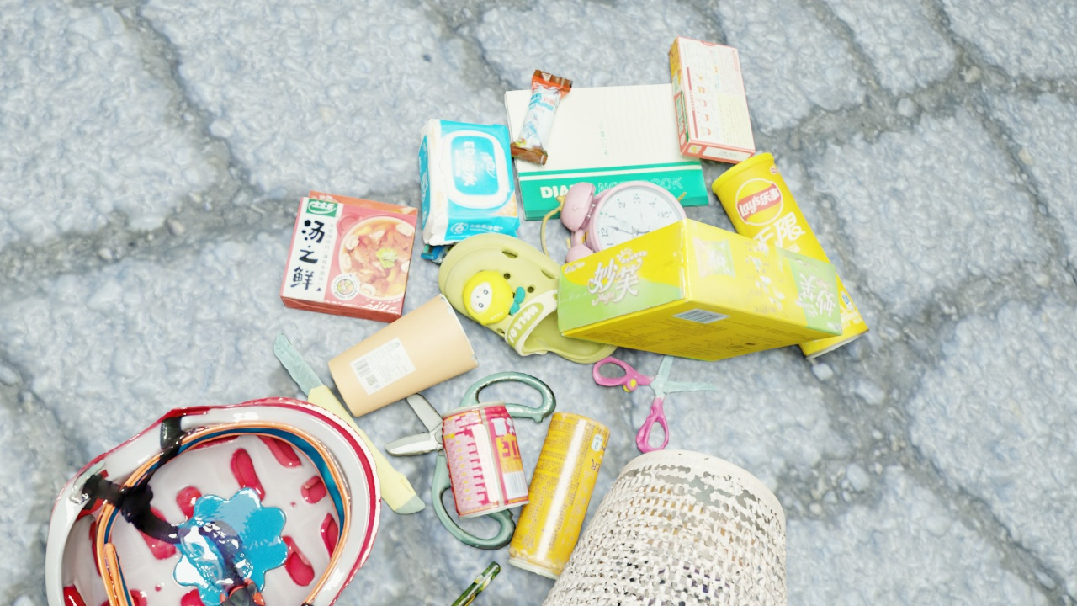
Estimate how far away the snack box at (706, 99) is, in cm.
85.3
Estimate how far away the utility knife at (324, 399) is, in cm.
71.6
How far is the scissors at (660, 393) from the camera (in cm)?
77.8
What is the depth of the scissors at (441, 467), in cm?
73.0
